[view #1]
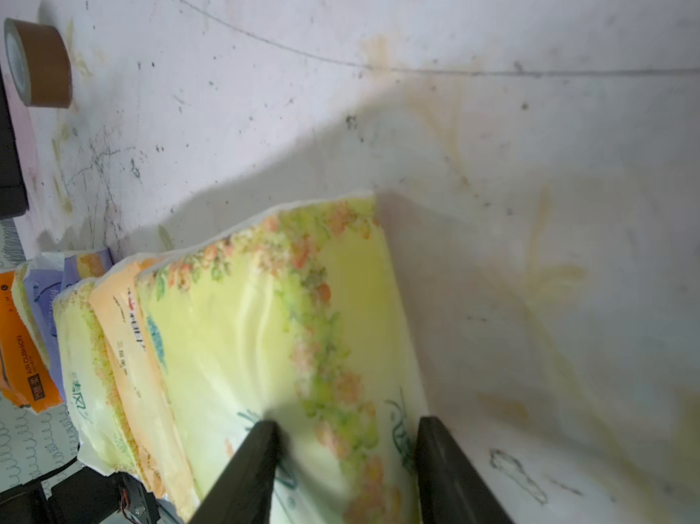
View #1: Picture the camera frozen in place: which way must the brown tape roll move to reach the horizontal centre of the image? right
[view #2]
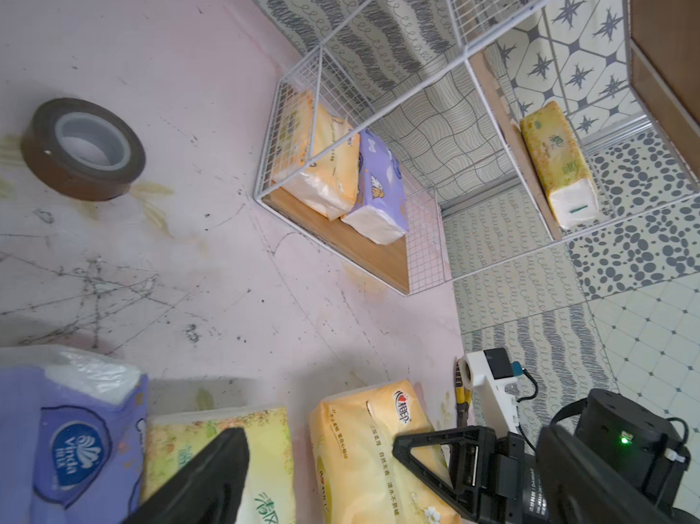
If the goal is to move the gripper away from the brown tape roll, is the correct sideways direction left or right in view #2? right
